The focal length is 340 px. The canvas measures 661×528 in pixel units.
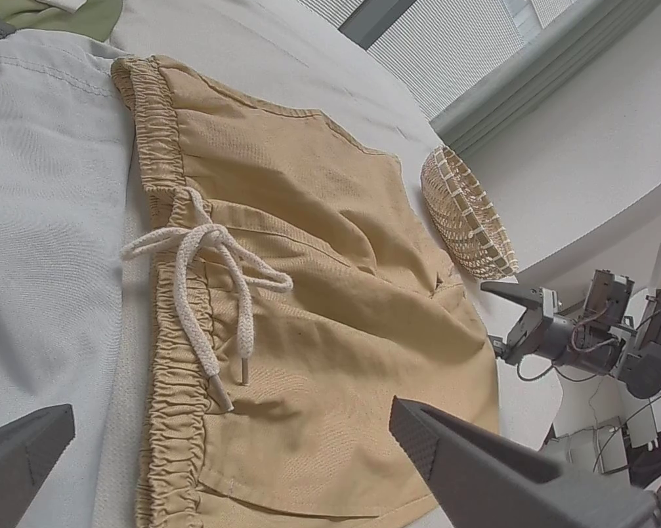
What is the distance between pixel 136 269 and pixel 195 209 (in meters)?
0.05

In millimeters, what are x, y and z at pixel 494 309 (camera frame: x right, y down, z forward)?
(331, 92, 685)

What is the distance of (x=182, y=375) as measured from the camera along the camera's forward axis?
0.15 meters

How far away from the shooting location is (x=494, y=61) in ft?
5.29

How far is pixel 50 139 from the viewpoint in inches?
5.48

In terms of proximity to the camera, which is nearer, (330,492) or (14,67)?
(14,67)

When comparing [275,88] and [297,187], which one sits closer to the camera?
[297,187]

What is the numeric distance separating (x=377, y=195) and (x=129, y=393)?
16.22 inches

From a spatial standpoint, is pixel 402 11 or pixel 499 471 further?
pixel 402 11

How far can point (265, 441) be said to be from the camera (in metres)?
0.18

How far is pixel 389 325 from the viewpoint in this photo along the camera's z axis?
1.033ft

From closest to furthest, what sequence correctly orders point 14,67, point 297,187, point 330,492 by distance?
1. point 14,67
2. point 330,492
3. point 297,187

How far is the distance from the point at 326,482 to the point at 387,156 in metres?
0.47

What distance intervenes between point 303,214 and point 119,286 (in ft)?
0.50

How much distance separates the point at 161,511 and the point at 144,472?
2.0 centimetres

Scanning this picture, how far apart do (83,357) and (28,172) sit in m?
0.10

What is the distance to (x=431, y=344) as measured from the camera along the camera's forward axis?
37.0cm

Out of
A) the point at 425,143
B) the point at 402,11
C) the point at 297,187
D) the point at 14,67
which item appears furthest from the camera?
the point at 402,11

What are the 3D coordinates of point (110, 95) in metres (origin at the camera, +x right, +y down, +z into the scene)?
(-0.152, -0.124, 0.192)

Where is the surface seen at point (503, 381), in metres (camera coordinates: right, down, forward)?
(0.294, 0.192, 0.555)

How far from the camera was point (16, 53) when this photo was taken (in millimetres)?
123

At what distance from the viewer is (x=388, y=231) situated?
1.234 feet

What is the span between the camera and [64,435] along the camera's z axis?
0.07m
